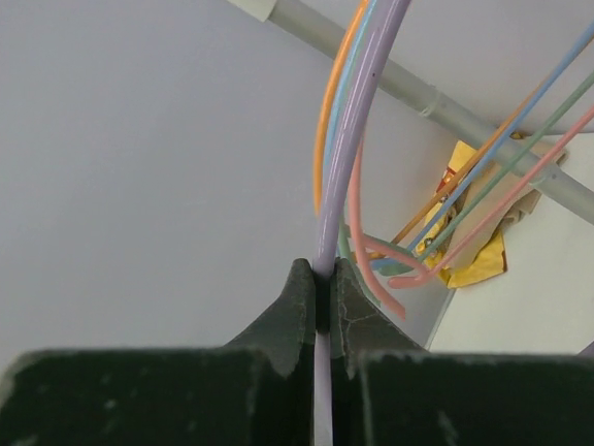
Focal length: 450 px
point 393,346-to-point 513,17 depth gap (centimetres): 40.3
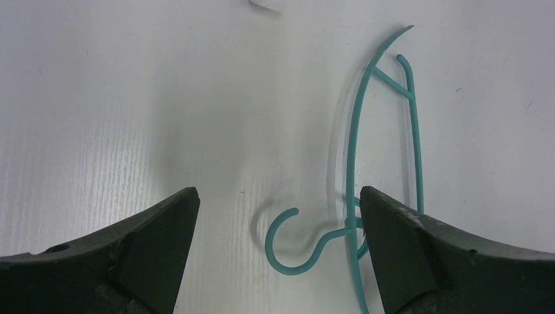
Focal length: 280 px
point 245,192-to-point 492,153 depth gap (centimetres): 11.2
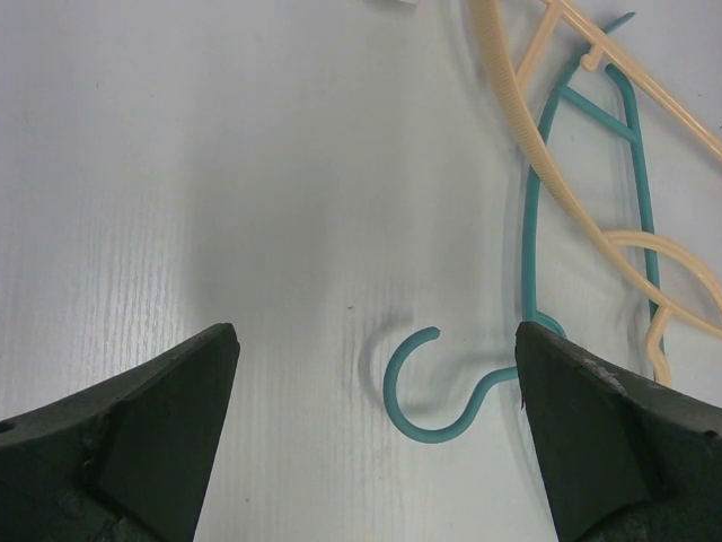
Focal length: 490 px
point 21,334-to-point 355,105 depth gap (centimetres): 3.5
